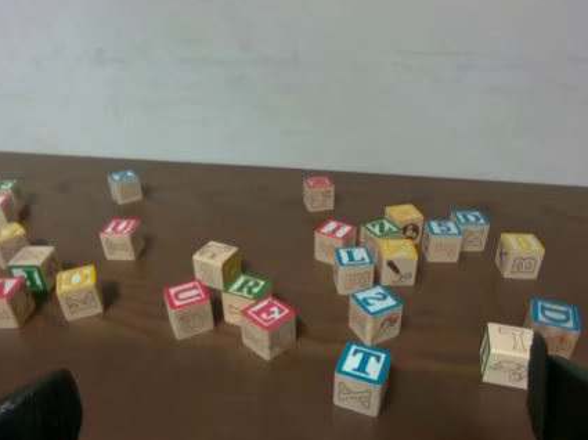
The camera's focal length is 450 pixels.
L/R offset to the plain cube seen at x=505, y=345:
13.7 cm to the right
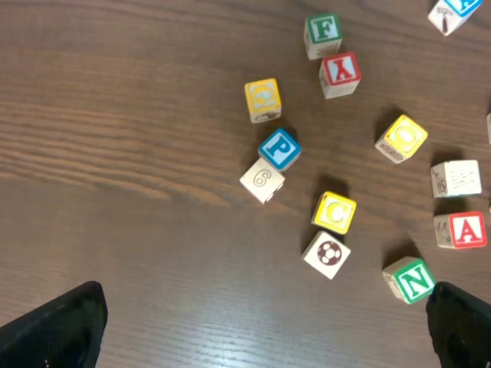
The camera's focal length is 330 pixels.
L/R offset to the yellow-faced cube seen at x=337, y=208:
6.5 cm to the right
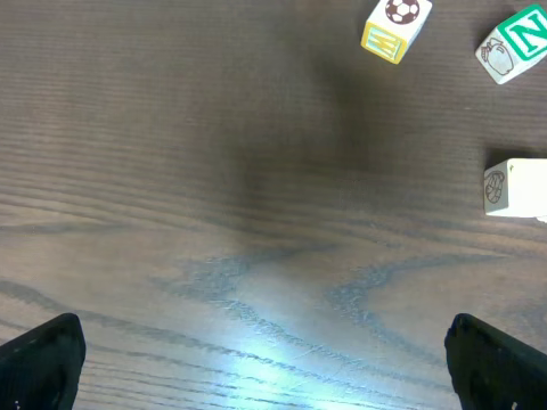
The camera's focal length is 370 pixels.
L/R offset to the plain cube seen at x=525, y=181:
15.0 cm to the right
